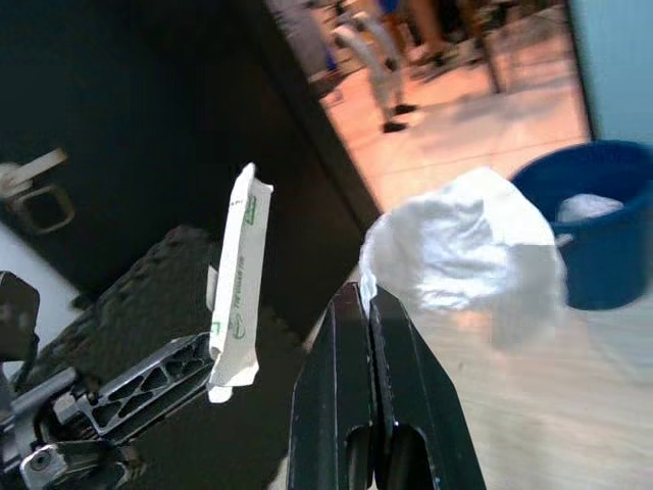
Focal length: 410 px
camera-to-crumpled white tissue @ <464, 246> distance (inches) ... 4.6
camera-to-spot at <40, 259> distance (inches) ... 33.2
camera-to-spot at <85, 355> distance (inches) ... 30.3
